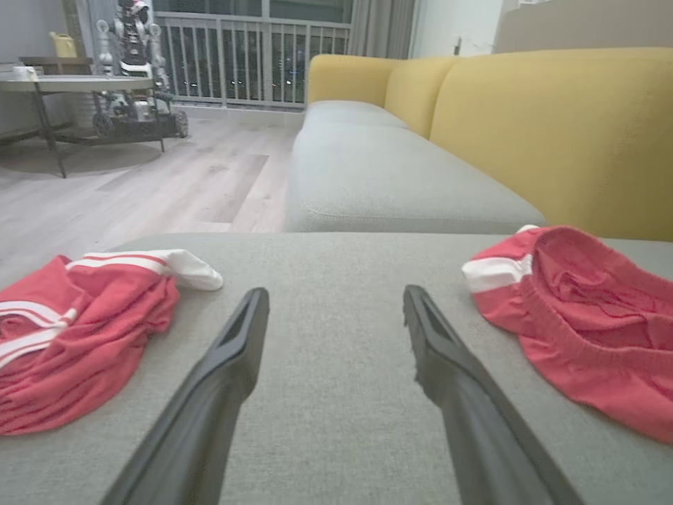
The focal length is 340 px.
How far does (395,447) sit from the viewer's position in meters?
0.211

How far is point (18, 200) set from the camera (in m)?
1.474

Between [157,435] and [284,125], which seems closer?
[157,435]

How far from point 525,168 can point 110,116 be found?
112.03 inches

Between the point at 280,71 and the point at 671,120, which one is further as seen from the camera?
the point at 280,71

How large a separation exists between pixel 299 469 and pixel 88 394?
15.1cm

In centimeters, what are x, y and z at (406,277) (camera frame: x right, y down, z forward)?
(7.7, 2.8, 38.0)

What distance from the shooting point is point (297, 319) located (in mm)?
308

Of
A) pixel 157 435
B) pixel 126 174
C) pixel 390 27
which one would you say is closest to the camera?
pixel 157 435

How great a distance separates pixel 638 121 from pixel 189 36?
162.44 inches

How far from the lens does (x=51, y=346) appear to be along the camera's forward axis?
21.4cm

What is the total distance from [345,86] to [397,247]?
8.724ft

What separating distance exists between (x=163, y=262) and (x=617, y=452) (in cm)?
36.0

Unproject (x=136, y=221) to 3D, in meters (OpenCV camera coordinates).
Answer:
(-0.804, -0.123, 1.365)

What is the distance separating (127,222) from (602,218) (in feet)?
5.034

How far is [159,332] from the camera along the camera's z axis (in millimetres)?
287

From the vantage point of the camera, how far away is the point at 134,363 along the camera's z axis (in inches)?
9.87

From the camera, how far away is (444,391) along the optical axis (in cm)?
7.9

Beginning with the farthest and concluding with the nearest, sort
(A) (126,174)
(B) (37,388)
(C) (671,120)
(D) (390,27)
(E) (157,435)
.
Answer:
(D) (390,27) → (A) (126,174) → (C) (671,120) → (B) (37,388) → (E) (157,435)

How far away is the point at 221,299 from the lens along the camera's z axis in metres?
0.333

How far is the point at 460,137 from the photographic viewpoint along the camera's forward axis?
4.356 ft

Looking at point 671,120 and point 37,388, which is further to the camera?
point 671,120

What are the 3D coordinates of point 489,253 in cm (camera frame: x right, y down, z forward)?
(14.6, 0.1, 32.9)
